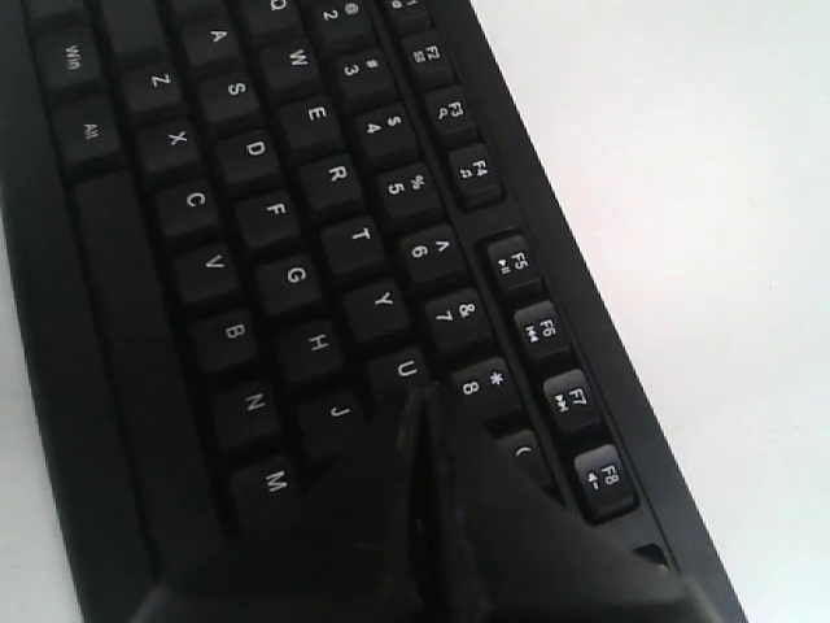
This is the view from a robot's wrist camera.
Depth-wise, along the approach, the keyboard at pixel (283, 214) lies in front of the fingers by 63 millimetres.
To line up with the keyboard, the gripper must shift left.
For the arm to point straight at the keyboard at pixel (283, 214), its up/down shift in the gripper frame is 32 millimetres up.
